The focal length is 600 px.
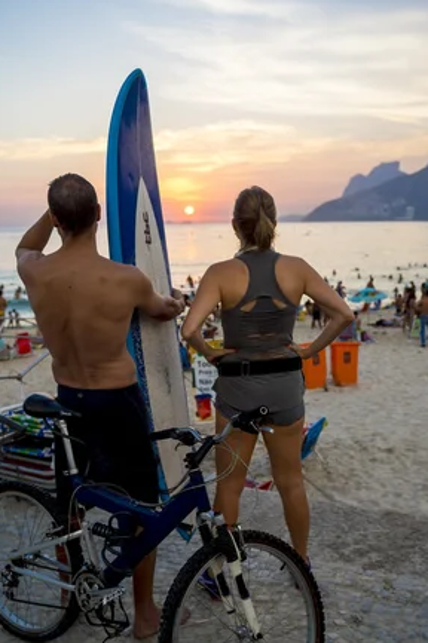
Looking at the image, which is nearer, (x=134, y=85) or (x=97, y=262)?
(x=97, y=262)

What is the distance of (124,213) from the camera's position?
3.36 meters

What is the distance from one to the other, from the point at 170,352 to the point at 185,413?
0.41 m

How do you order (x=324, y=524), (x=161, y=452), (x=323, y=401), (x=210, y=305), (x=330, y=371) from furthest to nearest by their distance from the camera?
1. (x=330, y=371)
2. (x=323, y=401)
3. (x=324, y=524)
4. (x=161, y=452)
5. (x=210, y=305)

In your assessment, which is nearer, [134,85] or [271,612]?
[271,612]

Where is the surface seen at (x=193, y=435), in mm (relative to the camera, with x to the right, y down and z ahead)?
(-78, 446, 2314)

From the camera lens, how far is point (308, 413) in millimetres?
10244

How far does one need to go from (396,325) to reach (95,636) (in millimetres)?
22666

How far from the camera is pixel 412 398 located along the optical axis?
11.6m

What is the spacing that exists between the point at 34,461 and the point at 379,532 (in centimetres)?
313

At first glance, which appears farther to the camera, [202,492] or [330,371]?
[330,371]

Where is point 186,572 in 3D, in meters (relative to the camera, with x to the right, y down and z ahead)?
(-0.10, 0.90, 2.09)

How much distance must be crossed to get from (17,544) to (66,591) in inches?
14.3

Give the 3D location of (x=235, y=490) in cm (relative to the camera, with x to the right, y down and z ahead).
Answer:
(11, 89, 309)

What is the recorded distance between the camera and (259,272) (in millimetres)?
2895

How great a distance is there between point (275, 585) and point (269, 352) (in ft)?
4.47

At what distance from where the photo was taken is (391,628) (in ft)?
9.67

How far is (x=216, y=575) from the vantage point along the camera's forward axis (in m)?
2.21

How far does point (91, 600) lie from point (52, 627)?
470 mm

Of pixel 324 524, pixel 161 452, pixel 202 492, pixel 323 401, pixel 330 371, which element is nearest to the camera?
pixel 202 492

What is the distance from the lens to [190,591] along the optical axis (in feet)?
6.96

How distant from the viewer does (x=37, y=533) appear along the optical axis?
2.88 meters

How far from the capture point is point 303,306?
1180 inches
